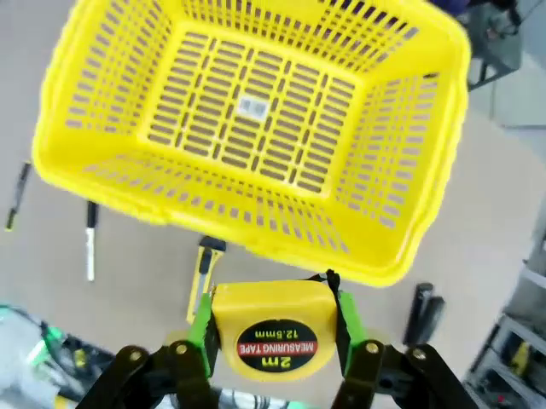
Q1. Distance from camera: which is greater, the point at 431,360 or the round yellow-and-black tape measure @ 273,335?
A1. the round yellow-and-black tape measure @ 273,335

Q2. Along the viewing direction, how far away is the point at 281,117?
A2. 396mm

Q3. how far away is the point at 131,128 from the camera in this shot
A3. 377mm

